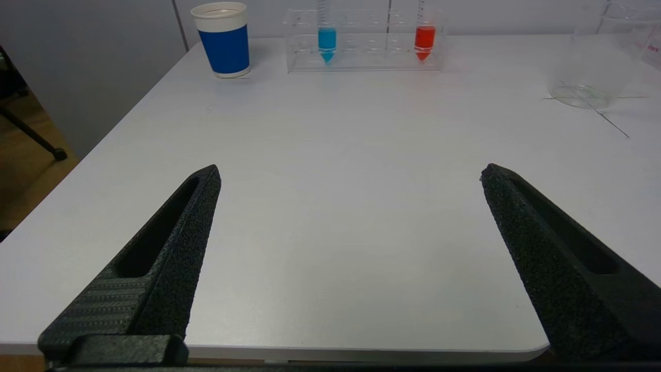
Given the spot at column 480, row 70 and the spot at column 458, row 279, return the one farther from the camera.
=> Of the pair the spot at column 480, row 70 and the spot at column 458, row 279, the one farther out is the spot at column 480, row 70.
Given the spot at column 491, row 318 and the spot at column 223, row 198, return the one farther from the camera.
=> Of the pair the spot at column 491, row 318 and the spot at column 223, row 198, the one farther out is the spot at column 223, row 198.
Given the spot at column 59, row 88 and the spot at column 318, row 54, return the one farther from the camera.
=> Of the pair the spot at column 59, row 88 and the spot at column 318, row 54, the one farther out is the spot at column 59, row 88.
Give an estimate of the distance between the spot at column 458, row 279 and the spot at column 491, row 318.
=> The real-world distance between the spot at column 458, row 279 and the spot at column 491, row 318 is approximately 32 millimetres.
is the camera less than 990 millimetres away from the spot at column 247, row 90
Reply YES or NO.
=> YES
